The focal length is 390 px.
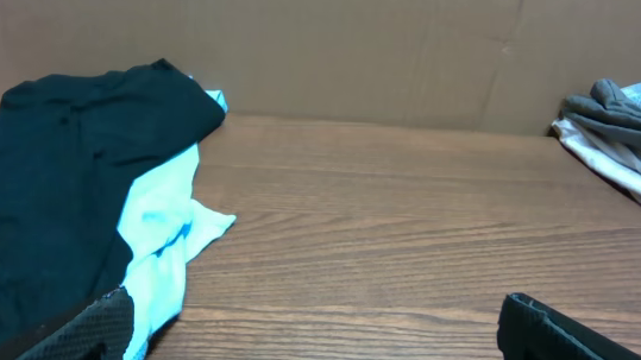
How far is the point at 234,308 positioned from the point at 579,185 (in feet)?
1.64

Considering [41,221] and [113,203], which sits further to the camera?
[113,203]

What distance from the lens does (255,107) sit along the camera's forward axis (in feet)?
2.00

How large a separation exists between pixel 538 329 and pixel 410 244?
12.10 inches

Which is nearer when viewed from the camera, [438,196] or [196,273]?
[196,273]

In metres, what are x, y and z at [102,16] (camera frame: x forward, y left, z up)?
(0.512, 0.294, 0.222)

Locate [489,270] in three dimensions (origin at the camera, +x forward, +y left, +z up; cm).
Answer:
(36.5, -15.9, -8.5)

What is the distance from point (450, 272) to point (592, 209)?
262 millimetres

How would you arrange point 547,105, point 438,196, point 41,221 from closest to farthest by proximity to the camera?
point 41,221, point 438,196, point 547,105

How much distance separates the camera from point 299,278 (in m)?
0.33

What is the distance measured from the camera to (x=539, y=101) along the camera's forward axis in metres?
0.67

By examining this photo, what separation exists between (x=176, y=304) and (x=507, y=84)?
2.006ft

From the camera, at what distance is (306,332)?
284 millimetres

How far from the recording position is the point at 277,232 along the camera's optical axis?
374mm

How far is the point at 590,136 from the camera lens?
0.62m

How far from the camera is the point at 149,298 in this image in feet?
0.86

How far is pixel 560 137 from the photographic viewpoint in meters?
0.66

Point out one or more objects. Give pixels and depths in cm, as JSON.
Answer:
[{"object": "brown cardboard wall", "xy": [330, 27], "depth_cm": 55.5}]
